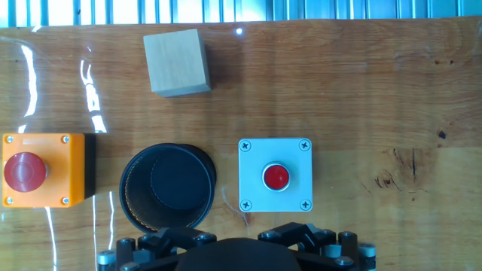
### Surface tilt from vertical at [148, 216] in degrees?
About 1°

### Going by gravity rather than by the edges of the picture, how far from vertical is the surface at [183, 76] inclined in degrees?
About 89°

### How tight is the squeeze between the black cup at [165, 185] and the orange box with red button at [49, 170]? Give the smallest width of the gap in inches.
About 2.4 in

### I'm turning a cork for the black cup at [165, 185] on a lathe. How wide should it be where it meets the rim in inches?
About 3.2 in

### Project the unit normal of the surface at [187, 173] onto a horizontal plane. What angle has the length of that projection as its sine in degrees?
About 2°

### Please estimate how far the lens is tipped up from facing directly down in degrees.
About 1°

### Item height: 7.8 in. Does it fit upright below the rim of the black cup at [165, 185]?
No

